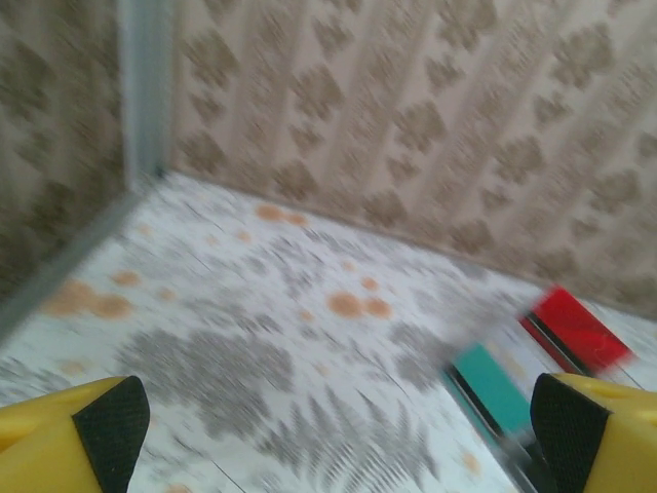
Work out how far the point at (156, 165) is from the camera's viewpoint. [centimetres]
58.2 cm
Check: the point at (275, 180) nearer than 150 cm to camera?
Yes
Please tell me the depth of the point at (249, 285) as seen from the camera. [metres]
0.452 m
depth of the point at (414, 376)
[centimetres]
41.5 cm
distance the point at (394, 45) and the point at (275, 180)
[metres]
0.247 m
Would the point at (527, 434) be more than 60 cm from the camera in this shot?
No
